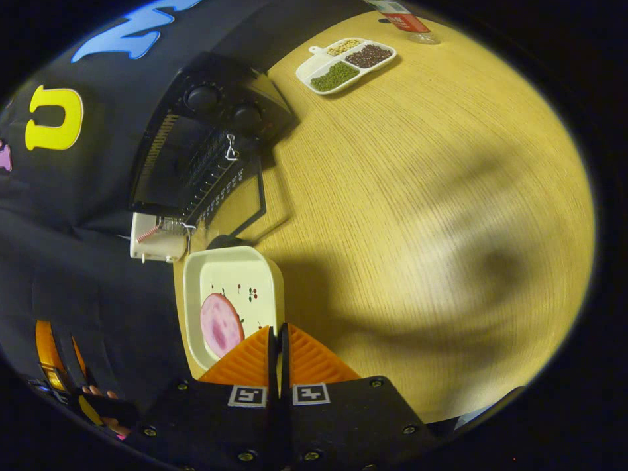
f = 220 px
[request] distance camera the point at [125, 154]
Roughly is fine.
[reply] Seen from the camera, the point at [125, 154] lies at a depth of 19 in.
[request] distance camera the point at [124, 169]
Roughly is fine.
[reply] Seen from the camera, the point at [124, 169] lies at a depth of 21 in.
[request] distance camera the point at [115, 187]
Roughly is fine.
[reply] Seen from the camera, the point at [115, 187] lies at a depth of 22 in.
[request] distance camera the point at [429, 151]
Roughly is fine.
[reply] Seen from the camera, the point at [429, 151] lies at a depth of 6 in.
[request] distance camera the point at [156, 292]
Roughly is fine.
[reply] Seen from the camera, the point at [156, 292] lies at a depth of 29 in.
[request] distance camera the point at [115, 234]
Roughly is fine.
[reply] Seen from the camera, the point at [115, 234] lies at a depth of 27 in.
